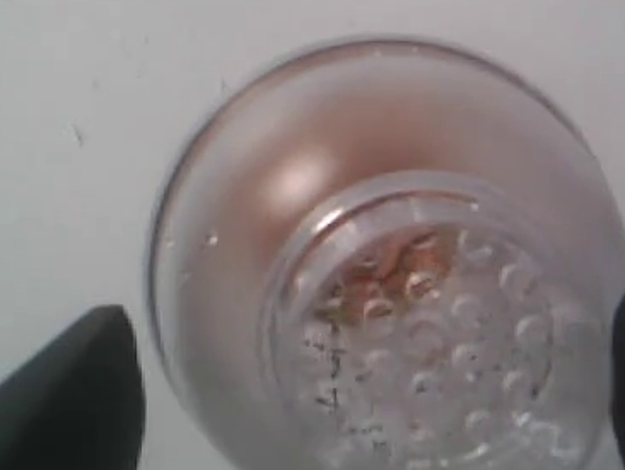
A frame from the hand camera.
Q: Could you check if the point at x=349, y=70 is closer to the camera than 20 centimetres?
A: no
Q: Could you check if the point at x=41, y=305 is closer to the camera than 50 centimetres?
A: yes
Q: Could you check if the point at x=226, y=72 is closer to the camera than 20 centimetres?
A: no
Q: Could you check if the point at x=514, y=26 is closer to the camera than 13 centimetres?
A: no
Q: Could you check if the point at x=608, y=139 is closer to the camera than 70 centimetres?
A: yes
